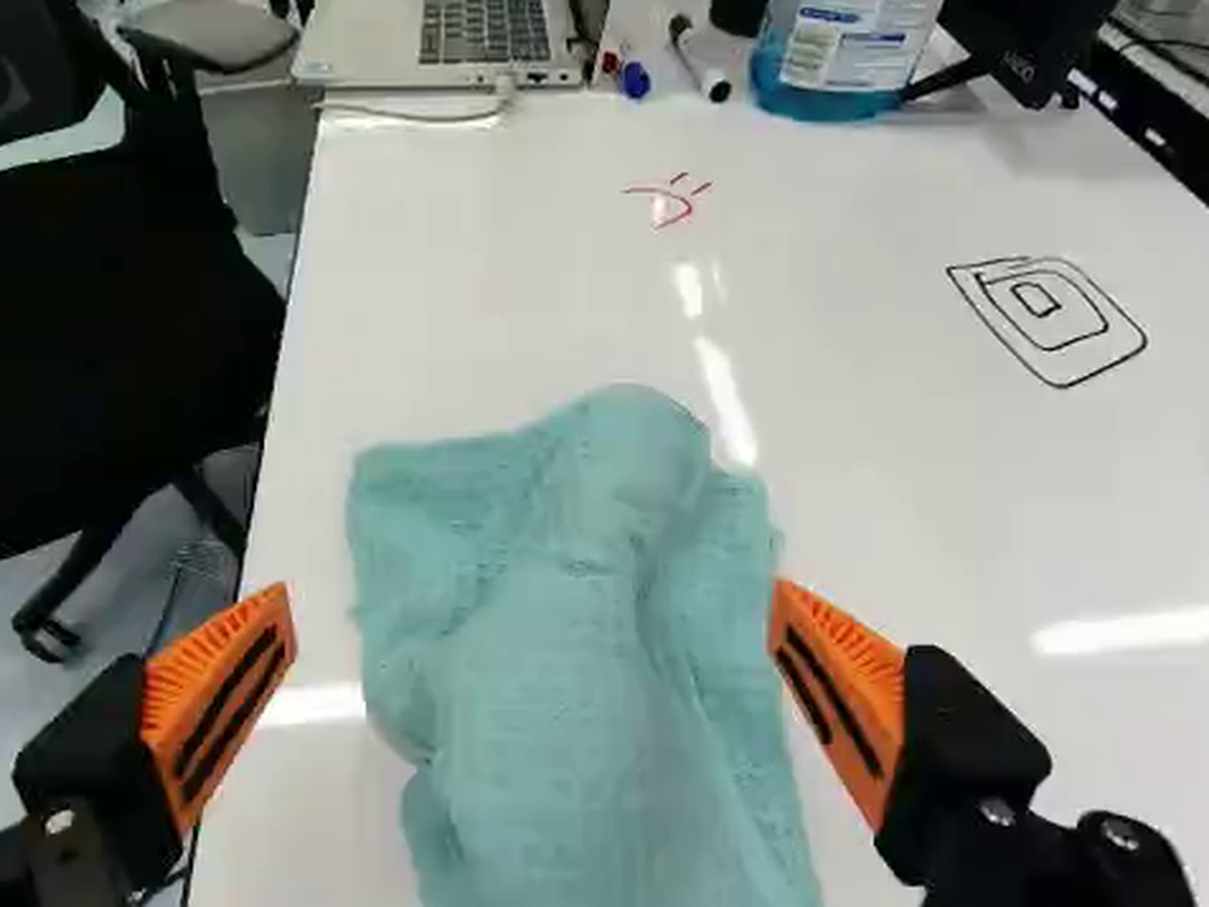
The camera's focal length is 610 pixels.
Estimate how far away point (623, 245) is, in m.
0.369
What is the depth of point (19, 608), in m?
1.023
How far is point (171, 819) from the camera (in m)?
0.120
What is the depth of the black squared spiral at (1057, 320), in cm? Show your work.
Actual size ≈ 8.8 cm
Endpoints: (996, 259), (1105, 369)
Size in pixels = √((1105 - 996)² + (369 - 259)²) = 155 px
Depth = focal length · actual size / size in pixels = 610 · 8.8 / 155 = 34.6 cm
